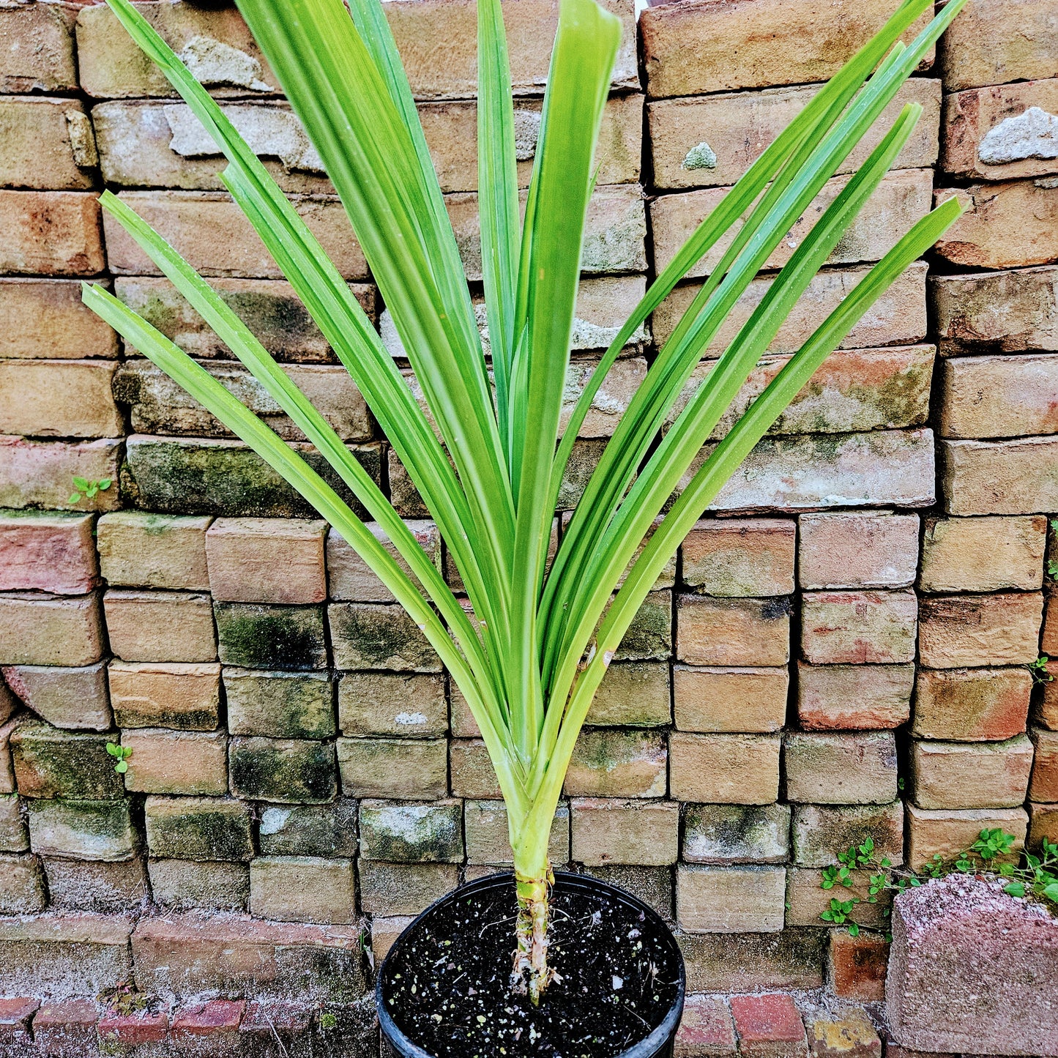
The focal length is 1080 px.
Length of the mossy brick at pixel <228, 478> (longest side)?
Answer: I'd put the mossy brick at pixel <228, 478> at 20.3 centimeters.
